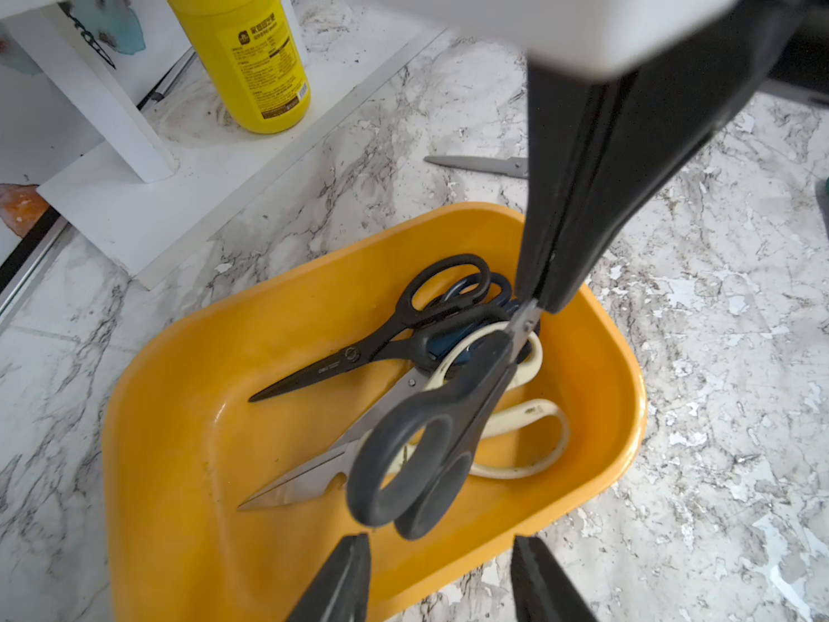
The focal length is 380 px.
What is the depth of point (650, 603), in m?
0.193
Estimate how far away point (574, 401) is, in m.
0.211
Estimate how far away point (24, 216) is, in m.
0.326
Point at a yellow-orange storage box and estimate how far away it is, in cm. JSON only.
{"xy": [188, 463], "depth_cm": 20.6}
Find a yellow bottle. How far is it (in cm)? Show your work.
Position in the image: (250, 63)
Endpoints: (209, 75), (290, 31)
Size in pixels = sqrt((290 - 209)^2 + (75 - 31)^2) = 92 px
Physical size: about 6.8 cm
Distance = focal length * physical size / size in pixels = 380 * 6.8 / 92 = 28.1 cm
